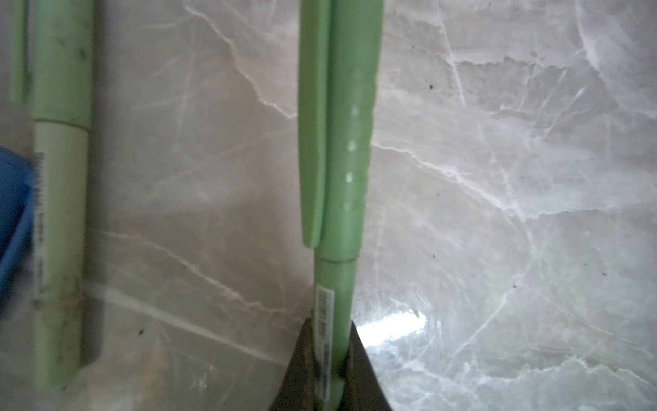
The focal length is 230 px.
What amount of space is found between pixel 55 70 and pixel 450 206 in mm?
160

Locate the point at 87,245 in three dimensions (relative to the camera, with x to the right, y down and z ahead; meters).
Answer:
(-0.087, 0.014, 0.083)

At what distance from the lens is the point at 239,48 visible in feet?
0.315

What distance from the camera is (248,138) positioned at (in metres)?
0.096

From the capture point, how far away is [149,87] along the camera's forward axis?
0.291 ft

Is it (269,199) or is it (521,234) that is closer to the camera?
(269,199)

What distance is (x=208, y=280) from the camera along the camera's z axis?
9.1 centimetres

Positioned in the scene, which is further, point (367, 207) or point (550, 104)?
point (550, 104)

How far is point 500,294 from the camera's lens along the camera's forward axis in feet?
0.394

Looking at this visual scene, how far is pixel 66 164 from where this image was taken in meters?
0.076

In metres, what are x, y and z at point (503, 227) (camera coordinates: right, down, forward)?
(0.093, 0.012, 0.121)

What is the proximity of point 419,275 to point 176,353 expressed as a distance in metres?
0.106

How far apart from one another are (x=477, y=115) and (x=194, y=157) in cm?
13.6

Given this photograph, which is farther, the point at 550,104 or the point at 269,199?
the point at 550,104

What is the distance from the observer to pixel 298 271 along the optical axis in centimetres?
9.9

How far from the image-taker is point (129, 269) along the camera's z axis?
8.6 cm
